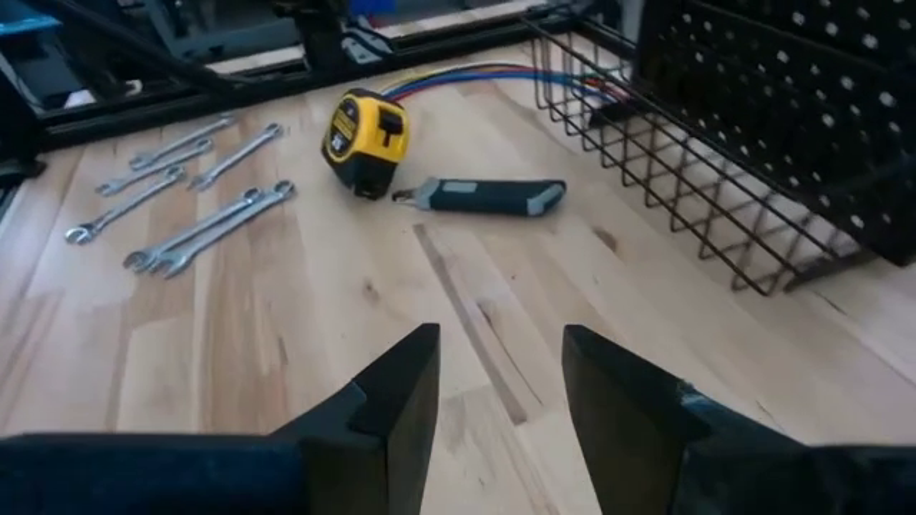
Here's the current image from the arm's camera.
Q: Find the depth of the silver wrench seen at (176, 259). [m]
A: roughly 0.383 m
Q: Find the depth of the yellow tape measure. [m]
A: roughly 0.389 m
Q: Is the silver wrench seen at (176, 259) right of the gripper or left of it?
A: left
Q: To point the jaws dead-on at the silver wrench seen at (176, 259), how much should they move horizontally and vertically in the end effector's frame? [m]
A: 0.247 m left, 0.078 m down
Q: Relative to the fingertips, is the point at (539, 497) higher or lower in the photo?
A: lower
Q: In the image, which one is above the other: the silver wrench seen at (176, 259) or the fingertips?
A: the silver wrench seen at (176, 259)
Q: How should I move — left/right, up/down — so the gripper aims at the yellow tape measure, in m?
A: 0.091 m left, 0.010 m up
